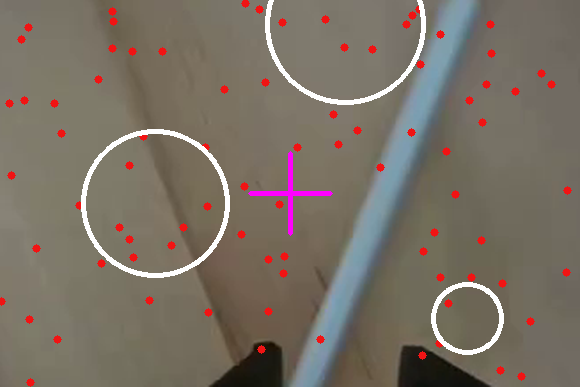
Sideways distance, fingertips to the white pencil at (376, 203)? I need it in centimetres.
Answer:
right by 0.9 centimetres
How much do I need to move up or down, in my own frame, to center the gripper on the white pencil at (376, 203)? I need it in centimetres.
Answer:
up by 2.3 centimetres
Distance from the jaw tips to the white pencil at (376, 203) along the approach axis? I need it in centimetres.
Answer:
about 4.8 centimetres
